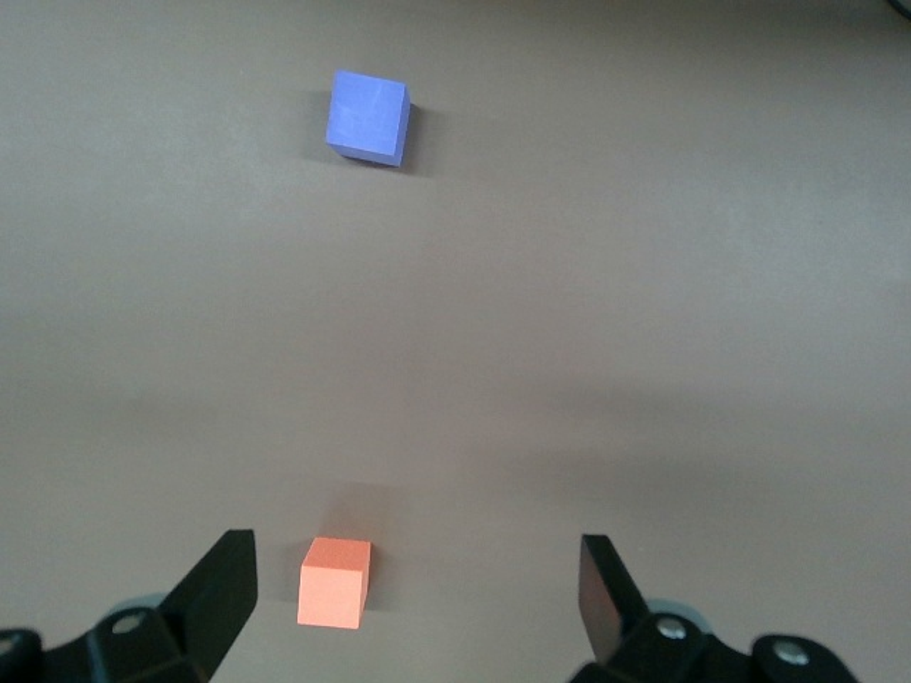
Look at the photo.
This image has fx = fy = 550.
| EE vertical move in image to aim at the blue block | Up. |
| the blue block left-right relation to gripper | Left. |
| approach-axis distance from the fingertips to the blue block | 33 centimeters. |
